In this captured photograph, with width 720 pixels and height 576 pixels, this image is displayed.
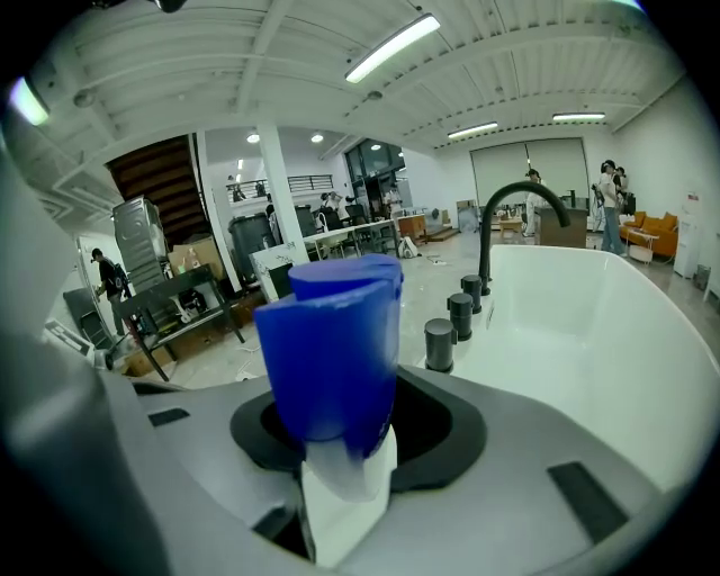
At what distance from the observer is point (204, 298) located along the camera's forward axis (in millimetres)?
1737

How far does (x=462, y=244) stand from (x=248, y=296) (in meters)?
4.03

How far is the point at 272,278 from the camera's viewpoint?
5.348 ft

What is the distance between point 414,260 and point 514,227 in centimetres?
222.3

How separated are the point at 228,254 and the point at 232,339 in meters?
1.04

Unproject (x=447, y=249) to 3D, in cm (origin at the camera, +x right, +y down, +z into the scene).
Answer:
(174.0, -71.6, 318.4)

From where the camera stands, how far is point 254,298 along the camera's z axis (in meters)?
1.92

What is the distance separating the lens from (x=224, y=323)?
1.72 meters

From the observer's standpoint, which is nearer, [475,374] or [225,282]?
[475,374]

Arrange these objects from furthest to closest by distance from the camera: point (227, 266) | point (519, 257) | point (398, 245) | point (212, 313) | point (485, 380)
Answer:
point (398, 245), point (227, 266), point (212, 313), point (519, 257), point (485, 380)

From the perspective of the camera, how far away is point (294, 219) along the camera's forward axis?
2.10 metres

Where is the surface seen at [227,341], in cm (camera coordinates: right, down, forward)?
(-146.2, 62.5, 154.0)

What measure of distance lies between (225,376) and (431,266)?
2.74m

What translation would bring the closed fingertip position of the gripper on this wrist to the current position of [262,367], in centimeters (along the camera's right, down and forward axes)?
(-73.4, 57.2, 100.0)

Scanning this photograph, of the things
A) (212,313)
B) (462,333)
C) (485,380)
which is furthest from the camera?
(212,313)

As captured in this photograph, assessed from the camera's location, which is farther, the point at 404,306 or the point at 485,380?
the point at 404,306

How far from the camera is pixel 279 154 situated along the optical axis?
5.974 ft

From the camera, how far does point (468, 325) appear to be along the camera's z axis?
0.929ft

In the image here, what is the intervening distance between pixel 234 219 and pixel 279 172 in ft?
2.81

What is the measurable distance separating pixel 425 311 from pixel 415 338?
357 mm

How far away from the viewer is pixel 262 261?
60.79 inches

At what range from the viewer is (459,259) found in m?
2.48

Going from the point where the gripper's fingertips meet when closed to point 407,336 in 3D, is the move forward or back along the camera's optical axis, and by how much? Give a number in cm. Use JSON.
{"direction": "forward", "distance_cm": 105.8}

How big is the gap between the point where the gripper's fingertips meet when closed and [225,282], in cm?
259.2

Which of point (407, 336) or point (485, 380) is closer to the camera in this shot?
point (485, 380)

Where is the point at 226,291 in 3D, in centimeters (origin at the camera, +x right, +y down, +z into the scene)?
(-182.3, 10.0, 196.2)

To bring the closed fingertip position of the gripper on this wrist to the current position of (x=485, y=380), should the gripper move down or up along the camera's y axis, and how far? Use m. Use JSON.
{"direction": "down", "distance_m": 0.092}
